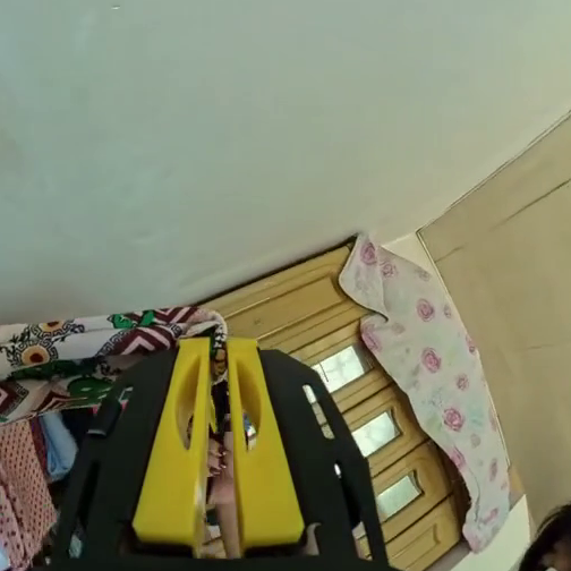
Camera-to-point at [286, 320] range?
~1.49 m
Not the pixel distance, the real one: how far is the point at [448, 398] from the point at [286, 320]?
~0.91 m
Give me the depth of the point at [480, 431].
~1.39 m
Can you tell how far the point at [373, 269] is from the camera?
~1.61 m
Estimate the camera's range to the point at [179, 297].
~1.34 m
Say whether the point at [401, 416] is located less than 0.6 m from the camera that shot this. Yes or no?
no
